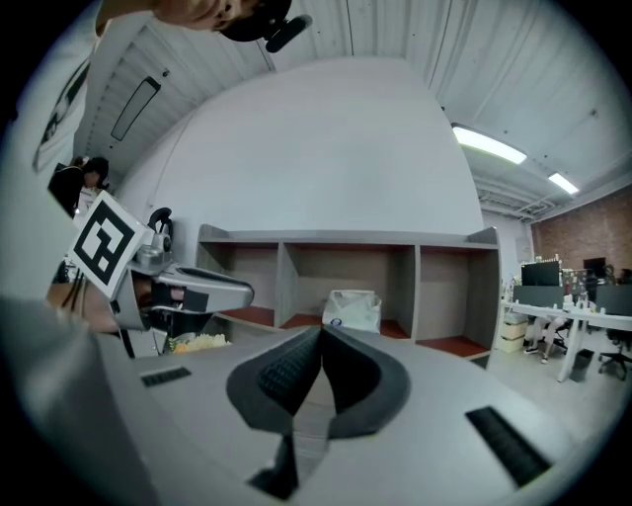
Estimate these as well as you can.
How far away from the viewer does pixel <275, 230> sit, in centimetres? 49.6 centimetres or so.
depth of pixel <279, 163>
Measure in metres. That's 0.540 metres.
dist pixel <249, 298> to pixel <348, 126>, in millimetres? Looks like 700 millimetres.
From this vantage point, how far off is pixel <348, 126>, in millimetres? 511 millimetres from the camera.
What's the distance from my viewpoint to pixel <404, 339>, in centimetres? Approximately 26.3 centimetres.
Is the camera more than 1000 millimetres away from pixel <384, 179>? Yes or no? No
